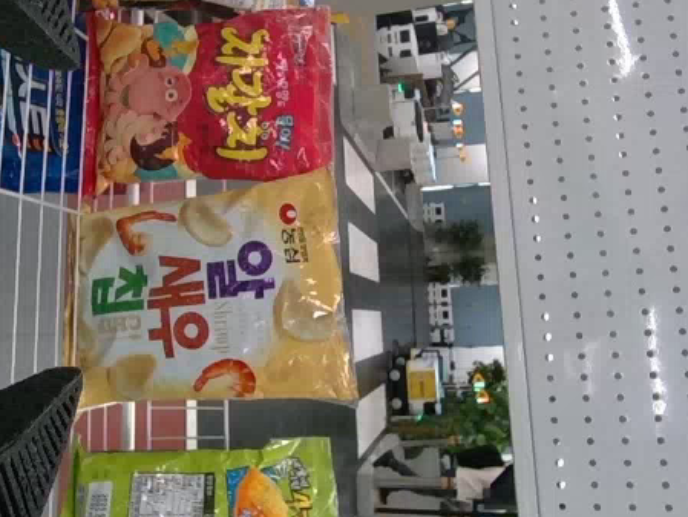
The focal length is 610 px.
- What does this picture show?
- A sideways view of colorful snack bags on a wire rack beside a perforated white panel, with black gripper fingers at the edge and a large indoor room behind.
- How far is the point at (576, 484) from where the picture was taken?
- 47.4 cm
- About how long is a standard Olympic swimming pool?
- An Olympic swimming pool is 50 meters long.
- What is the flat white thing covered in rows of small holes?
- It is a perforated panel, like a pegboard or part of a store shelf.
- Estimate the camera's range to the yellow bag near (213, 289).
- 46.9 cm
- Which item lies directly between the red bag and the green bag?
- The shrimp chip bag
- What is the depth value of the red bag near (213, 98)?
- 50.7 cm
- distance camera the perforated white panel near (619, 221)
- 48.8 cm
